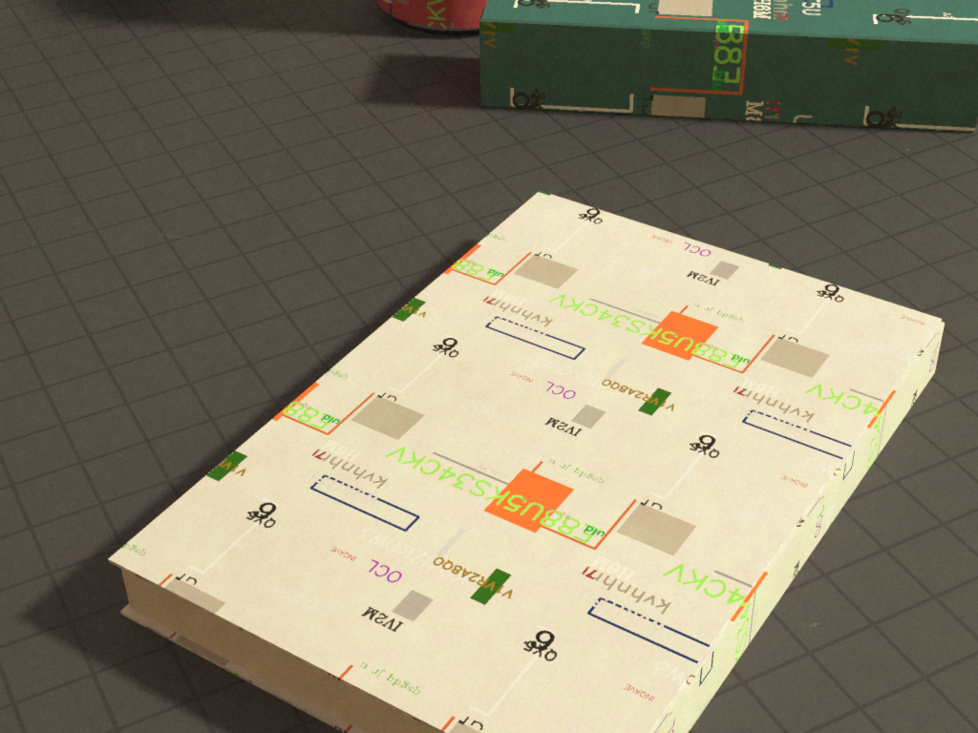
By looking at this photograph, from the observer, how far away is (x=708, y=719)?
1.186 feet

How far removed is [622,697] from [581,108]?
300 mm

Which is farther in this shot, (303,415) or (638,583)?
(303,415)

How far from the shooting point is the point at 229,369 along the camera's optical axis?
1.539 ft

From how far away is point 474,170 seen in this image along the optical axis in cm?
55.9

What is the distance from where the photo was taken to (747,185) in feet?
1.795

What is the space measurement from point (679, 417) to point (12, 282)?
0.228 metres

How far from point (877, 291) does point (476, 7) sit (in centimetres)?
22.4

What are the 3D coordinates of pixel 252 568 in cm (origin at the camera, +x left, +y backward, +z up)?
(5.7, -37.6, -4.8)

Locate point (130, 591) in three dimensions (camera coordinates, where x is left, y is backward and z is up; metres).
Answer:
(0.088, -0.386, -0.055)

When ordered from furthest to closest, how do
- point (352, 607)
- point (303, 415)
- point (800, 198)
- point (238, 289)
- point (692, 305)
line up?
point (800, 198)
point (238, 289)
point (692, 305)
point (303, 415)
point (352, 607)

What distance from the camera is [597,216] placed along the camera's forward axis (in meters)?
0.497

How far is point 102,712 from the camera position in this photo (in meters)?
0.366

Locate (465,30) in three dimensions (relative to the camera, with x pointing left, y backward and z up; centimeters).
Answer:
(1.0, -63.9, 13.7)

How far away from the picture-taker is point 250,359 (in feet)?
1.552

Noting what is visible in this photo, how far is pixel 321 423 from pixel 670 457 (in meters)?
0.093

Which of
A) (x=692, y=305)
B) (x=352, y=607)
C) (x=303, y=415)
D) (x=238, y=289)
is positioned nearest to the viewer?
(x=352, y=607)

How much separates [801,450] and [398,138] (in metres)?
0.232

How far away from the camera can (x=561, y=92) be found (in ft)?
1.923

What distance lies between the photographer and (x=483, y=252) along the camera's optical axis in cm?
48.2

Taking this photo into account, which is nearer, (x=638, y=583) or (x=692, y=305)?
(x=638, y=583)

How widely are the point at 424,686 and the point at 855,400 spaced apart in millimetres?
149
